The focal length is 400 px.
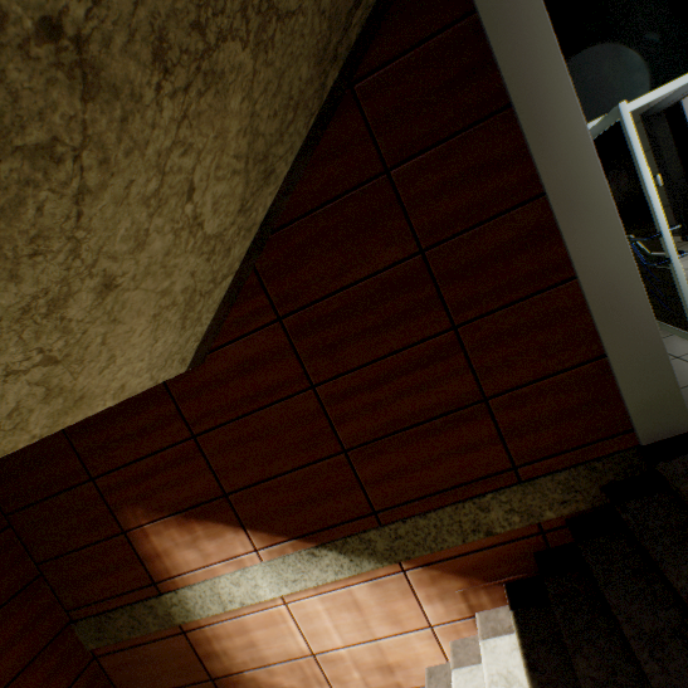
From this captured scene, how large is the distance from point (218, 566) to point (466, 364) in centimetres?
249

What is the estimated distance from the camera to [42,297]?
1245mm

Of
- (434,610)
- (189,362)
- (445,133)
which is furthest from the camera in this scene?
(434,610)

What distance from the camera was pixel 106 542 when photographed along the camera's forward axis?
335 centimetres

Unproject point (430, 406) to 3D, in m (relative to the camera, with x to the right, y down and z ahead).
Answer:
(0.57, 0.41, 2.58)

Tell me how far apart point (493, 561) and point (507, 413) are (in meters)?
1.09

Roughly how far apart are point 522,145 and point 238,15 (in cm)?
159

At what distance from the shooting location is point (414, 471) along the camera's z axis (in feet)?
8.83

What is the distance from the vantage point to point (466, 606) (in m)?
2.83

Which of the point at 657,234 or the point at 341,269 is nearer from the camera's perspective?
the point at 341,269

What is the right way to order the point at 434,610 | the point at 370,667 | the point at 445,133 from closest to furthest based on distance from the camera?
the point at 445,133
the point at 434,610
the point at 370,667

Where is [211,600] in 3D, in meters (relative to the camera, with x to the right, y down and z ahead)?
(-1.05, 2.05, 3.22)

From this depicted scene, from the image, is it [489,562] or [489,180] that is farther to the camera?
[489,562]

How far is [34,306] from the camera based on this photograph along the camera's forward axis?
1239 millimetres

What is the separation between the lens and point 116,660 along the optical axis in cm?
362

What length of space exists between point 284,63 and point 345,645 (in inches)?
149

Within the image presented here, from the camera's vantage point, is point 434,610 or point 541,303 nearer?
point 541,303

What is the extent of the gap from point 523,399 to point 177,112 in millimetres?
2271

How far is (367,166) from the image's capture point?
2.36m

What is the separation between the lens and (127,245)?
1446mm

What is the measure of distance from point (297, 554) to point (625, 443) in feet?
7.71

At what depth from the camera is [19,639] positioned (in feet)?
10.6

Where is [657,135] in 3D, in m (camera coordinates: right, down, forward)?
(4.95, -3.29, 6.21)
